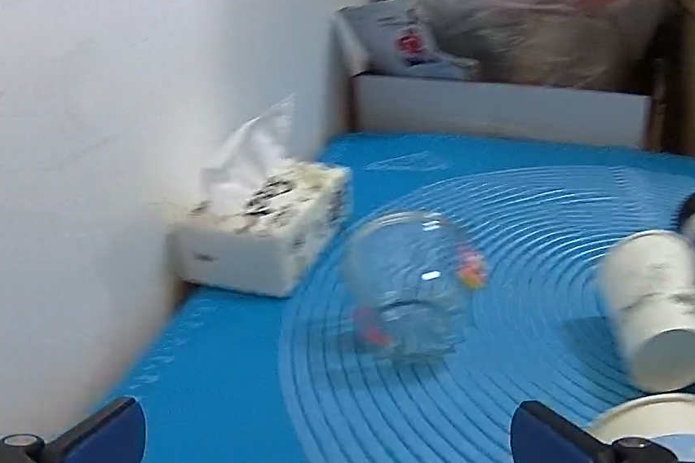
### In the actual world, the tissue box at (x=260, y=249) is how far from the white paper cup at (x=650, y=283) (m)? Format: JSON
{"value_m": 0.245}

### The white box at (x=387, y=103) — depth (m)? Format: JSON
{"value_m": 0.735}

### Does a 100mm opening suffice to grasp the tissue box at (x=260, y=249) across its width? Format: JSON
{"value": true}

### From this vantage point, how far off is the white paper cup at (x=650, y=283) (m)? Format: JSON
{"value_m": 0.306}

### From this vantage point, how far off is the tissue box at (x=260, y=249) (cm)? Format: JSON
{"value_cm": 40.3}

